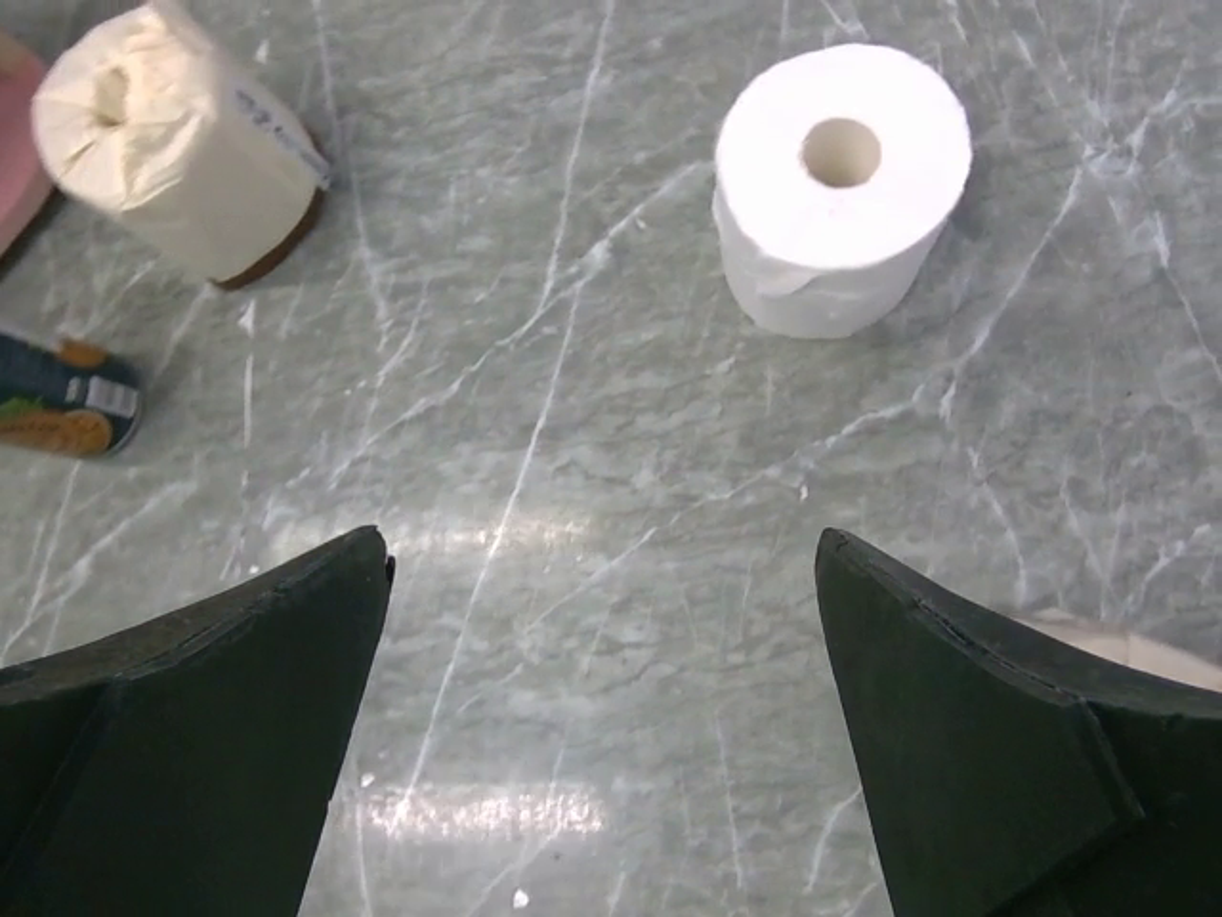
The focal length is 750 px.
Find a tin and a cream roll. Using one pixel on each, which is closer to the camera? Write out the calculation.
Tin: at (67, 398), depth: about 43.1 cm
Cream roll: at (172, 134), depth: about 37.8 cm
Depths: 37.8 < 43.1
Closer to the camera: cream roll
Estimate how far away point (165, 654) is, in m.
0.08
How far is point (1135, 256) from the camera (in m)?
0.40
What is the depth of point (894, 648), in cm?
10.5
